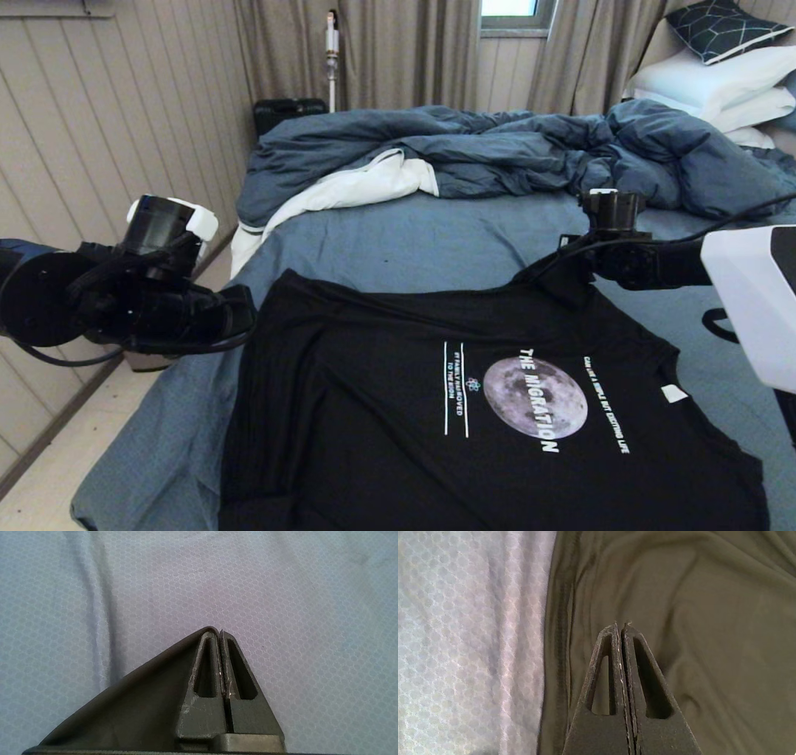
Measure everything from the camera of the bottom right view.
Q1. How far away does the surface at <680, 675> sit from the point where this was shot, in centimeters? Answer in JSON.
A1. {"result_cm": 22.6}

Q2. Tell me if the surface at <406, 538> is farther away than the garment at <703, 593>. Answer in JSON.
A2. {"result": false}

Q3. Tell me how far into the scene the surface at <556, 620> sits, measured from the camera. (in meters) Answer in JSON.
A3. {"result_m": 0.195}

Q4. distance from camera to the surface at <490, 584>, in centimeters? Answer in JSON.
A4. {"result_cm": 18.2}

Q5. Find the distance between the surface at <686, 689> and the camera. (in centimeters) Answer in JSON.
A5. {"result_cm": 23.1}

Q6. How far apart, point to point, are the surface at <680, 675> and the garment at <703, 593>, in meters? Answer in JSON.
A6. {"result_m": 0.074}

